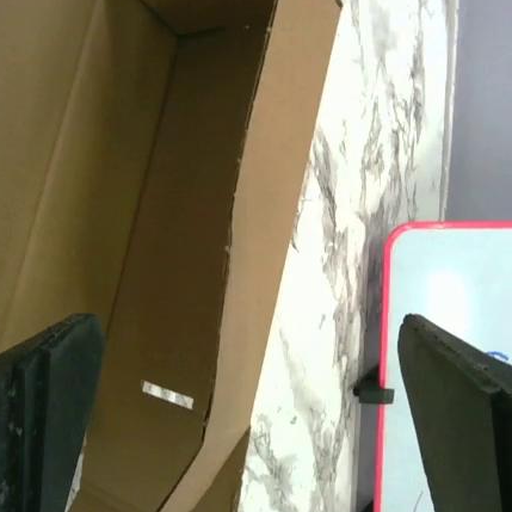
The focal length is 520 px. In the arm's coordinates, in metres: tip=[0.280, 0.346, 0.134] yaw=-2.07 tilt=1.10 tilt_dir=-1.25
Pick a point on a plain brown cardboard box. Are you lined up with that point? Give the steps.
Plain brown cardboard box: at (37, 133)
Spot straight below the gripper: (211, 316)
Gap right in the image ≈ 0.005 m, ignoring height (the point only appears left of the landing spot because of the viewpoint)
Gap up in the image ≈ 0.060 m
Image right, in the arm's axes = (cos(yaw), sin(yaw)) = (cos(-2.07), sin(-2.07)) = (-0.479, -0.878)
Image up, in the arm's axes = (-sin(yaw), cos(yaw)) = (0.878, -0.479)
Move = gap right · image right + gap up · image up = 0.005 · (-0.479, -0.878) + 0.060 · (0.878, -0.479) = (0.050, -0.033) m
Target = tip + move = (0.280, 0.346) + (0.050, -0.033) = (0.330, 0.313) m
Distance to move = √(0.050² + (-0.033)²) = 0.060 m
Lined up (within 0.02 m)? 0.060 ≥ 0.02, so no
